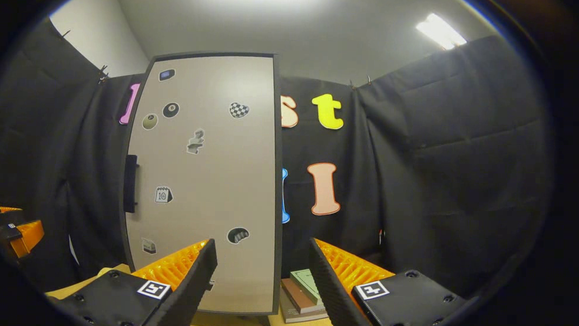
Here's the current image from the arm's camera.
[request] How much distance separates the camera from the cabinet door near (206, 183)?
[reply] Looks like 0.370 metres.
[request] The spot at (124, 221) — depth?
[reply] That's 0.301 metres.
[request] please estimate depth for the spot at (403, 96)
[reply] About 0.747 metres from the camera.
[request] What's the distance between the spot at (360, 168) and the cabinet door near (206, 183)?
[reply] It comes to 0.786 metres.
